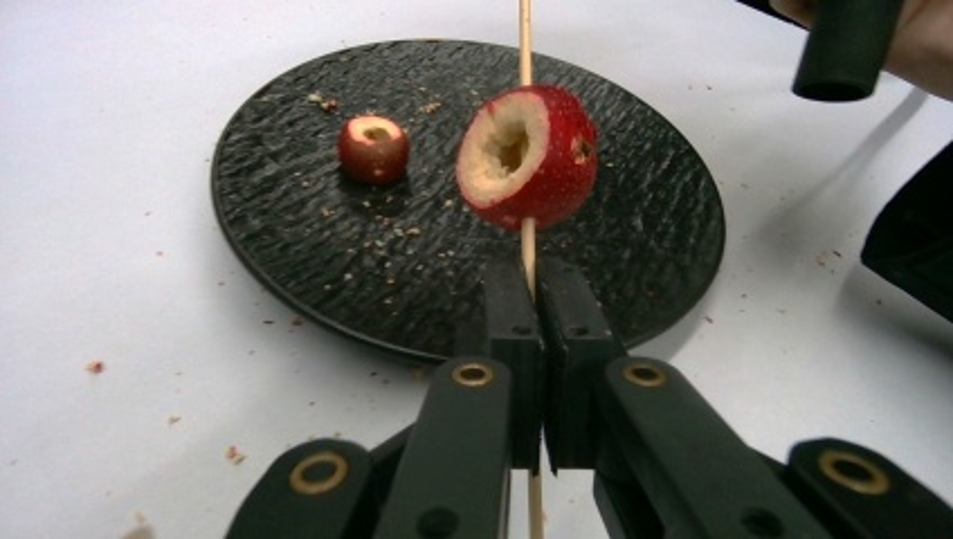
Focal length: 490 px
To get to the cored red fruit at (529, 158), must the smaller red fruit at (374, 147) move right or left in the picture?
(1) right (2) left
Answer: 1
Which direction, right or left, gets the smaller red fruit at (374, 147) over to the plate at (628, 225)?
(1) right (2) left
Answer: 1
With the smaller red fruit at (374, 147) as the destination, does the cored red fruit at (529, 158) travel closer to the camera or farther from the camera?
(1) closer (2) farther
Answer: 2
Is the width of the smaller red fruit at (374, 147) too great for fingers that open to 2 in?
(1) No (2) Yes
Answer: 1
